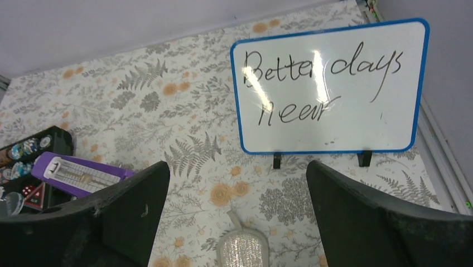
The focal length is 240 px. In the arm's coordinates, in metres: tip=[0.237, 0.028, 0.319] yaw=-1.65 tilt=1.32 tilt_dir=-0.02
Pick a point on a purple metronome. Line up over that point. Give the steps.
Purple metronome: at (78, 173)
Where the gripper would land: (279, 220)
Gap right in the image ≈ -0.296 m
Gap up in the image ≈ 0.061 m
Image right, in the arm's axes = (cos(yaw), sin(yaw)) = (cos(-1.65), sin(-1.65)) = (-0.079, -0.997)
Image up, in the arm's axes = (-sin(yaw), cos(yaw)) = (0.997, -0.079)
Move = gap right × image right + gap up × image up = -0.296 × (-0.079, -0.997) + 0.061 × (0.997, -0.079) = (0.084, 0.290) m
New position = tip + move = (0.237, 0.028) + (0.084, 0.290) = (0.321, 0.318) m
Length of the move = √(0.084² + 0.290²) = 0.302 m
Already lined up (within 0.02 m)? 0.302 ≥ 0.02, so no
